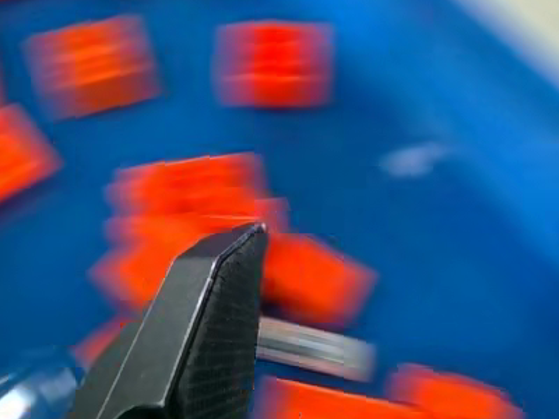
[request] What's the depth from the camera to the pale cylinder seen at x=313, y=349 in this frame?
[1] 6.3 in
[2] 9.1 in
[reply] 1
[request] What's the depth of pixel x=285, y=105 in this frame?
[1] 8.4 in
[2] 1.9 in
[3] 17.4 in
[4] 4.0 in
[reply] 1
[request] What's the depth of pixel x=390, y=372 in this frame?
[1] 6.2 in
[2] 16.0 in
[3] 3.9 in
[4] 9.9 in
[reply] 1
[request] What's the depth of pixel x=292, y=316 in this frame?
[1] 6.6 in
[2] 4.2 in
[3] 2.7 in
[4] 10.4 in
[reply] 1
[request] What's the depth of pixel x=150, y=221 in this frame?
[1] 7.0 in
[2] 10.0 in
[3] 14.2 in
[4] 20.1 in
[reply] 1
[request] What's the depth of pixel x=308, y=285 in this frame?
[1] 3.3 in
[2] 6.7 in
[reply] 2
